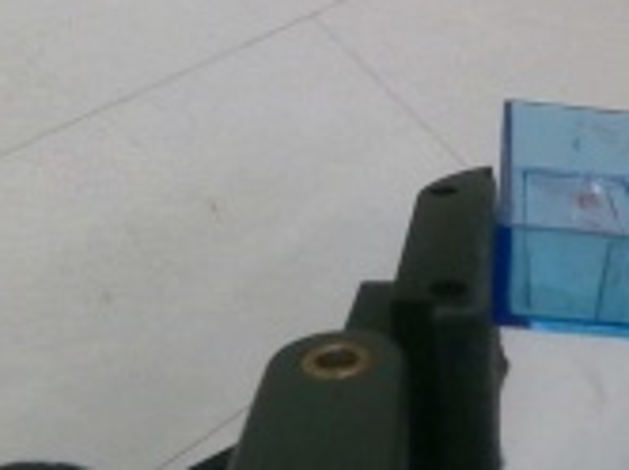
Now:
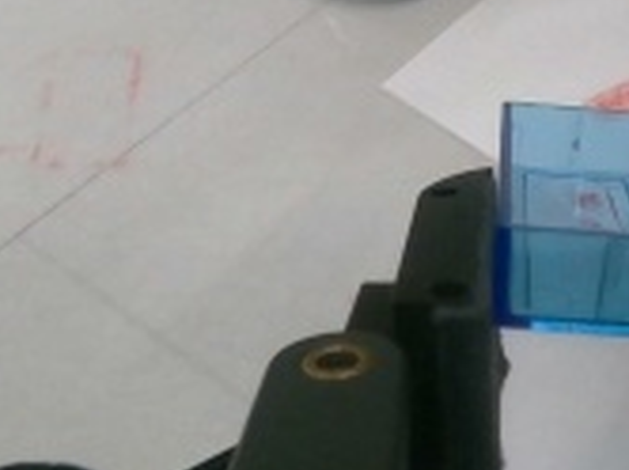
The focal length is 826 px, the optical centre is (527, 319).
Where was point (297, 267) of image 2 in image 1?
[532, 86]
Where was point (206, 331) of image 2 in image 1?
[450, 116]
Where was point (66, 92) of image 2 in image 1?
out of view
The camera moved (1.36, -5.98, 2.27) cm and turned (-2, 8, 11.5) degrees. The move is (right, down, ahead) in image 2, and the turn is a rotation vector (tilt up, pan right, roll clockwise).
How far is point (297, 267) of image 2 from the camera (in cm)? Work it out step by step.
Match in image 1: (532, 86)
Lens distortion: small
With the camera's turn undone = (532, 86) rotated by (2, -8, -11.5) degrees = (365, 67)
Parallax in y = 67 - 267 = -200 px
Pixels from centre = 67 - 319 = -252 px
Depth = (focal length * move down - pixels from centre * move ahead) / parallax = (826 * (-5.98) - (-252) * 2.27) / (-200) = (-4939.48 - (-572.04)) / (-200) = -4367.44 / (-200) = 21.8 cm
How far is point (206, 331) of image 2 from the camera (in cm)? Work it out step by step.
Match in image 1: (450, 116)
Lens distortion: small
With the camera's turn undone = (450, 116) rotated by (2, -8, -11.5) degrees = (287, 111)
Parallax in y = 111 - 331 = -220 px
Pixels from centre = 111 - 319 = -208 px
Depth = (focal length * move down - pixels from centre * move ahead) / parallax = (826 * (-5.98) - (-208) * 2.27) / (-220) = (-4939.48 - (-472.16)) / (-220) = -4467.32 / (-220) = 20.3 cm
